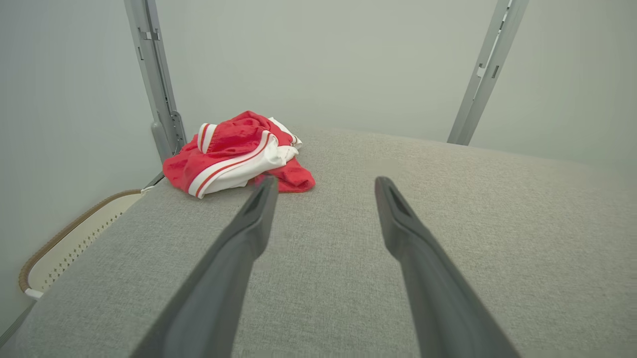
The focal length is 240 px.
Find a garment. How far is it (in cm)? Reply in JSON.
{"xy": [234, 153], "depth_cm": 30.3}
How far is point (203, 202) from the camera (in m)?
0.30
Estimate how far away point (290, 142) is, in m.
0.38
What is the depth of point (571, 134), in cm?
73.4
